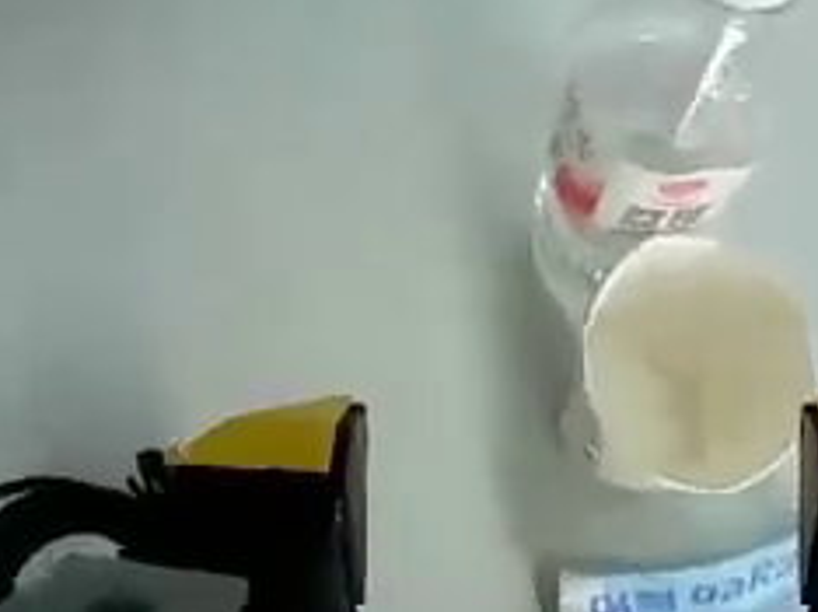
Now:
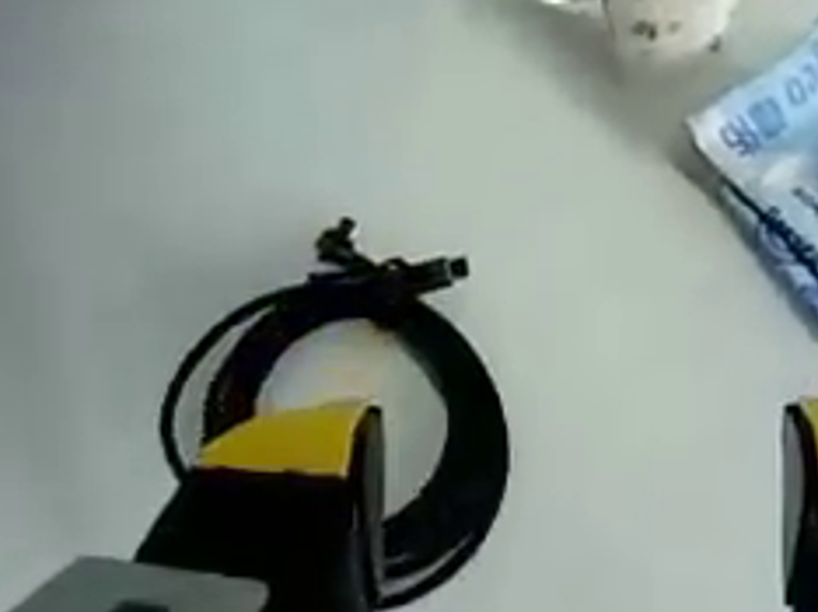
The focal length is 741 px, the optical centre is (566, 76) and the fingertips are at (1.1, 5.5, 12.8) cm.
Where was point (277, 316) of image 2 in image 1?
[34, 504]
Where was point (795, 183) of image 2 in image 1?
out of view
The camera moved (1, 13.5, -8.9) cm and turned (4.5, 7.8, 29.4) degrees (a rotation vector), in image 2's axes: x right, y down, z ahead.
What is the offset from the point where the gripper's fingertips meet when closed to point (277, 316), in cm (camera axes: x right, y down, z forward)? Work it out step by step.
Same point in image 1: (34, 504)
Lens distortion: too large to triangulate
Estimated depth ≈ 22.7 cm
Right of the camera ≈ -9.7 cm
Down from the camera ≈ 8.1 cm
From the fingertips = (right, down, depth) - fingertips = (-9.7, 8.1, 22.7) - (1.1, 5.5, 12.8) = (-10.8, 2.6, 9.9) cm
If I closed now, would that point be between the fingertips? no
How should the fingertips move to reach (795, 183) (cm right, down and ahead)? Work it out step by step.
Same point in image 1: out of view, so can't triangulate
Estimated depth ≈ 25.2 cm
Right of the camera ≈ 8.1 cm
Down from the camera ≈ 3.8 cm
From the fingertips = (right, down, depth) - fingertips = (8.1, 3.8, 25.2) - (1.1, 5.5, 12.8) = (7.0, -1.7, 12.4) cm
If I closed now, would that point be between the fingertips? no
